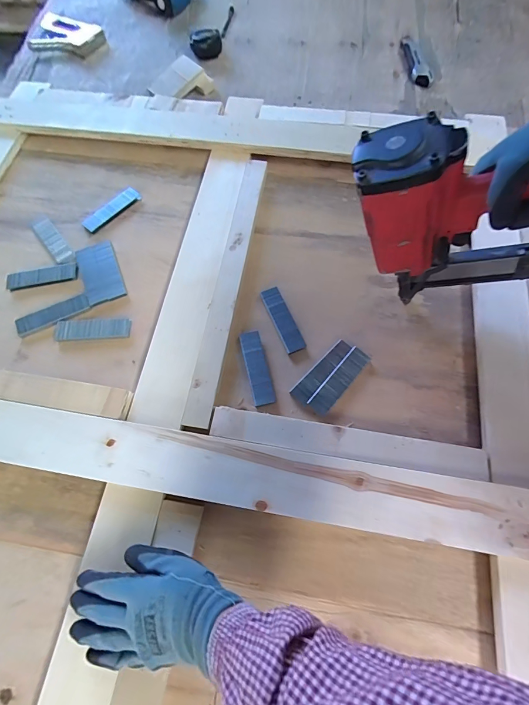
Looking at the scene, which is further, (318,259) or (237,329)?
(318,259)

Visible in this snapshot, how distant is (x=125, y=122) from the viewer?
60.1cm

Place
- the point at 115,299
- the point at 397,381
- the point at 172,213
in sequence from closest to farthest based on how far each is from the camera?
the point at 397,381 → the point at 115,299 → the point at 172,213

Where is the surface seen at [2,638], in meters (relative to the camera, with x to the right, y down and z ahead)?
(-0.287, 0.313, 0.363)

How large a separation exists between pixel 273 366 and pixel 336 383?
0.088m

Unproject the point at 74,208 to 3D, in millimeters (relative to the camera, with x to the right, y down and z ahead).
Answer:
(-325, -247, 569)

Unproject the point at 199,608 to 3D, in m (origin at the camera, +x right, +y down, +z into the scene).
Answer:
(-0.055, 0.219, 0.284)

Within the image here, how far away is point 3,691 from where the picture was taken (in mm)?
344

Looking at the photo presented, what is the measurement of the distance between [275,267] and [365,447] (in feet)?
0.968

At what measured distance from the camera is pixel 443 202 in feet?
1.023

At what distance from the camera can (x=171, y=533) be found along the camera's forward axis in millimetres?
380

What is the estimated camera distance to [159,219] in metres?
0.558

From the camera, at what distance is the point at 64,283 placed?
1.684ft

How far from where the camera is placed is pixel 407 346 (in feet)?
1.536

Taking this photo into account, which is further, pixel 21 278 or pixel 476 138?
pixel 476 138

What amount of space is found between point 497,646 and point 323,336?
387 millimetres

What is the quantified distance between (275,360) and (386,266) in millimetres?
186

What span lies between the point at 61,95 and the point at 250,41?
43.0cm

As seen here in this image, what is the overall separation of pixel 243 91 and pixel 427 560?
0.870m

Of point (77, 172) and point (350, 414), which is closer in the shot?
point (350, 414)

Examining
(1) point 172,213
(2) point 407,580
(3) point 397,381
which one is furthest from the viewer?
(1) point 172,213

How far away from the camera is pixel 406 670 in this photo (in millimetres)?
184

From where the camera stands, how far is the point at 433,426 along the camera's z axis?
1.410 feet
